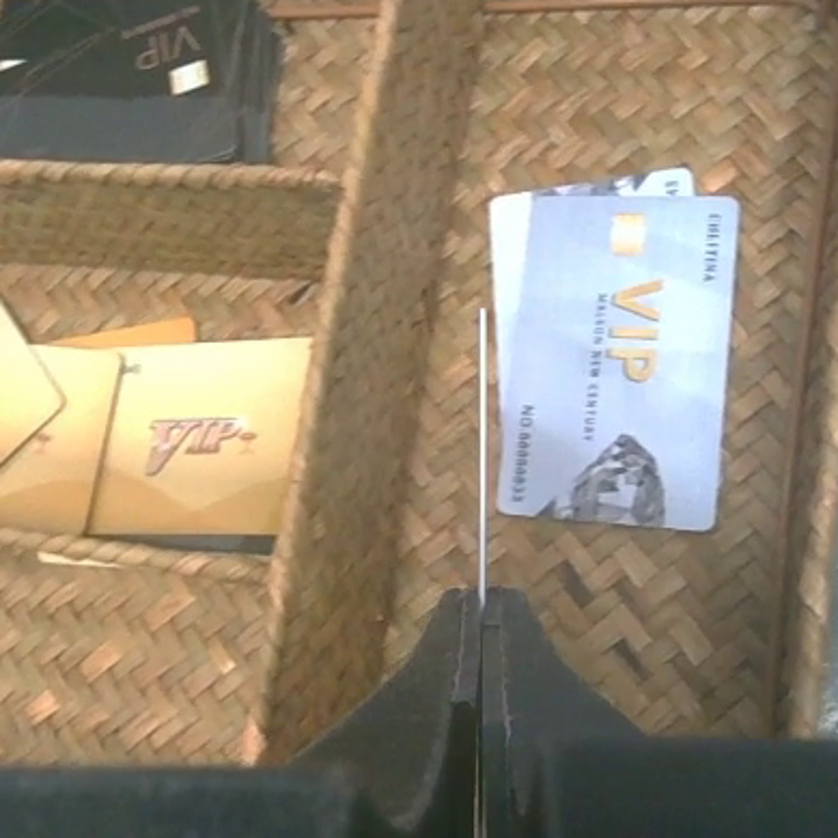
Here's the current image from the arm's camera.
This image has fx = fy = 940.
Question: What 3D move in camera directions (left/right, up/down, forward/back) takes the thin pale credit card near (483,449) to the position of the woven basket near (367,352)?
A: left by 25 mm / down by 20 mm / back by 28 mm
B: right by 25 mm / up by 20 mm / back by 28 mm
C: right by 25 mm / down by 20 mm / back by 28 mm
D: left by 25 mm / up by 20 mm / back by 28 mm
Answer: D

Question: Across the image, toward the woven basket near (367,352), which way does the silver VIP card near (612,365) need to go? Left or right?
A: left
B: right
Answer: A

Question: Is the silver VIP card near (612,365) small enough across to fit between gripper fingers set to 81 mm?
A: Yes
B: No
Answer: A

